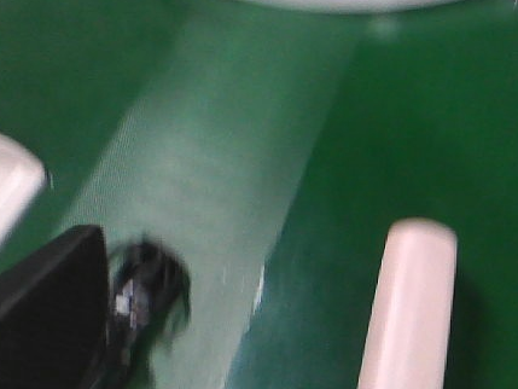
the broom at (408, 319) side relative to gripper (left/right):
right
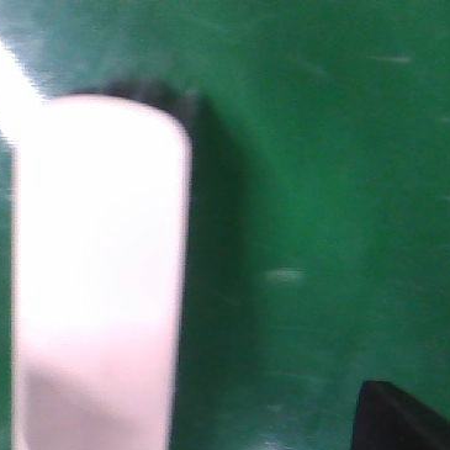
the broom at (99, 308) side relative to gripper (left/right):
left
